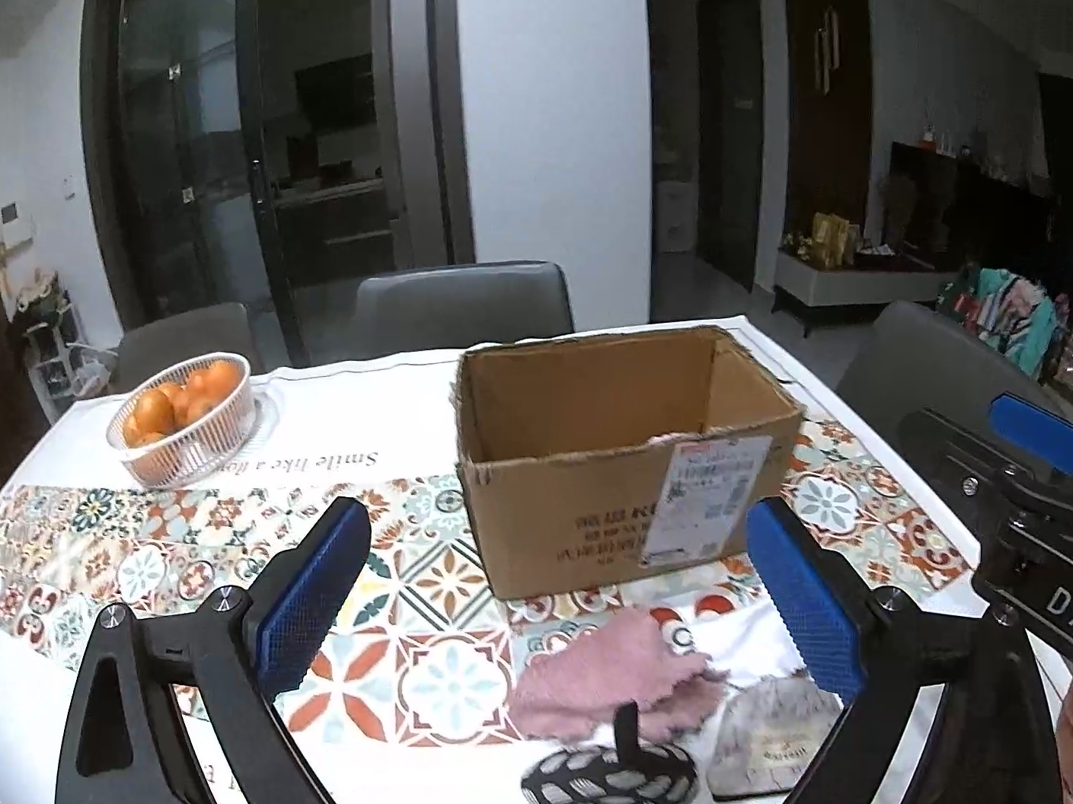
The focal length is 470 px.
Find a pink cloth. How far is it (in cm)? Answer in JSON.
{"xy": [610, 678], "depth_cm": 24.4}
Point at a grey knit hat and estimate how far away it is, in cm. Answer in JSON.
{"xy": [774, 735], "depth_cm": 20.3}
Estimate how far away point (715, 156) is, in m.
3.01
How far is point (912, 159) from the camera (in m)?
2.02
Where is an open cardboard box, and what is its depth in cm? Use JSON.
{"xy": [625, 461], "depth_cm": 27.1}
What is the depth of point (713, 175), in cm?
310.8
